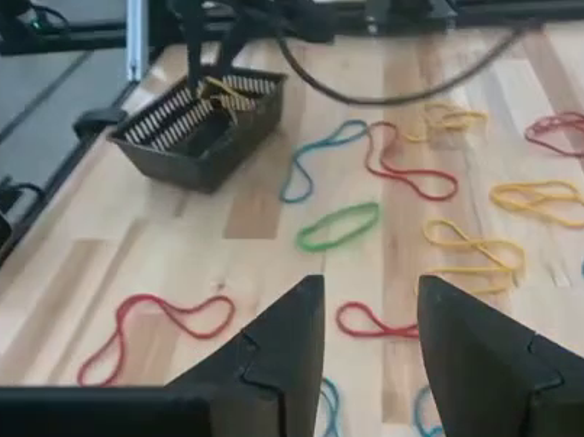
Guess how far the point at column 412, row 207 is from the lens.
0.390 meters.
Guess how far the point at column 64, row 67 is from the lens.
2.727 meters.
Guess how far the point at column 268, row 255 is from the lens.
0.375 meters.
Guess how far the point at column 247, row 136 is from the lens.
0.450 meters.
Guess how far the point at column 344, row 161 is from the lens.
0.450 meters.
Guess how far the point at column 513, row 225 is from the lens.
0.358 meters.
